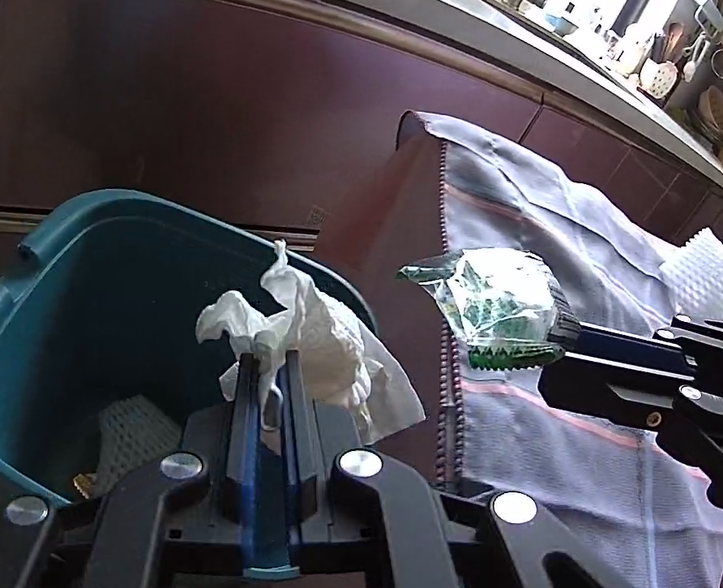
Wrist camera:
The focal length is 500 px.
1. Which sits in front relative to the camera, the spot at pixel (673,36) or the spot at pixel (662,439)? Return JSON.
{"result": "spot at pixel (662,439)"}
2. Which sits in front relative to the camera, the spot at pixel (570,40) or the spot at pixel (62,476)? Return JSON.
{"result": "spot at pixel (62,476)"}
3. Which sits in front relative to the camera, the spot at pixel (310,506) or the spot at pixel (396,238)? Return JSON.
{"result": "spot at pixel (310,506)"}
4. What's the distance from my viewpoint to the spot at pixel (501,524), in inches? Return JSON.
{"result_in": 2.8}
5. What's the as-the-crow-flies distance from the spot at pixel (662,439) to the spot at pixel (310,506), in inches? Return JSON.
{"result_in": 4.6}
